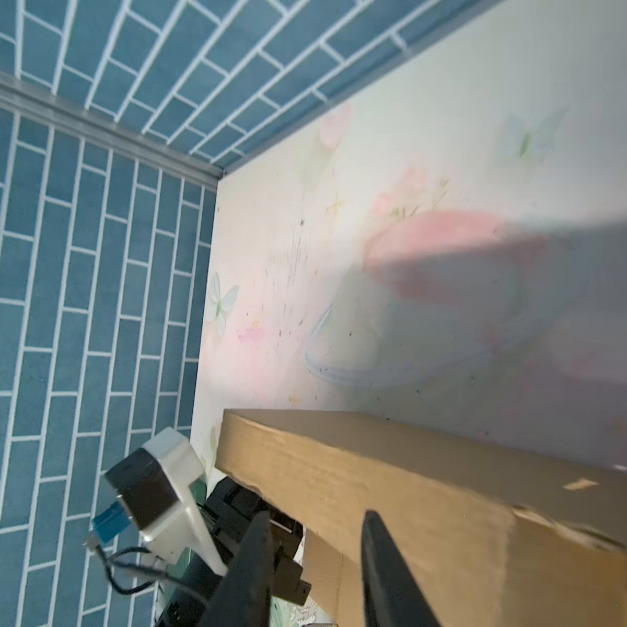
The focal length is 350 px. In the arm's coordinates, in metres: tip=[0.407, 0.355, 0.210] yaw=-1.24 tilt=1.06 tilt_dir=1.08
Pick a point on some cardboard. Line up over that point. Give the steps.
Cardboard: pixel (506, 523)
Where the gripper would land: (428, 497)
Error right in the picture ≈ 0.026 m
Error up in the picture ≈ -0.004 m
Picture right, in the arm's axes = (cos(yaw), sin(yaw)) = (cos(-1.24), sin(-1.24)) = (0.325, -0.946)
Picture up, in the arm's axes = (-sin(yaw), cos(yaw)) = (0.946, 0.325)
Move = error right × picture right + error up × picture up = 0.026 × (0.325, -0.946) + (-0.004) × (0.946, 0.325) = (0.005, -0.026) m
Goal = tip + move = (0.407, 0.355) + (0.005, -0.026) = (0.412, 0.329) m
Length of the move = √(0.005² + (-0.026)²) = 0.026 m
Already lined up (within 0.02 m)? 0.026 ≥ 0.02, so no
